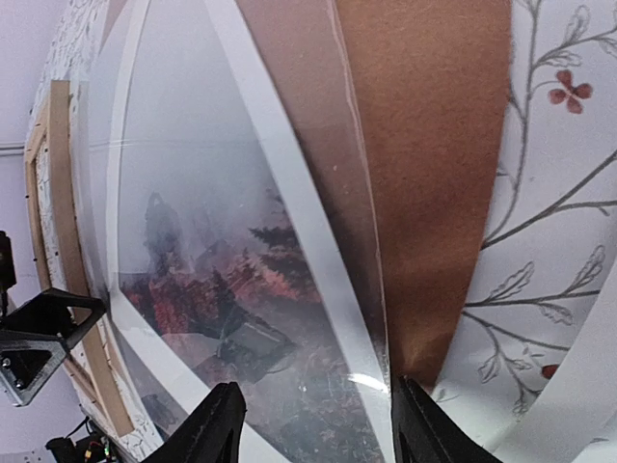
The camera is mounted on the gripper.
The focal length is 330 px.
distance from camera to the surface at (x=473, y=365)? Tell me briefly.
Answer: Looks like 0.088 meters.
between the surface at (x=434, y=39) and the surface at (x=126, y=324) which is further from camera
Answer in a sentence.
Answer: I'd go with the surface at (x=126, y=324).
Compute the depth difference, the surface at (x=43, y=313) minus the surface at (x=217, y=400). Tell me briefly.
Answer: Close to 0.173 meters.
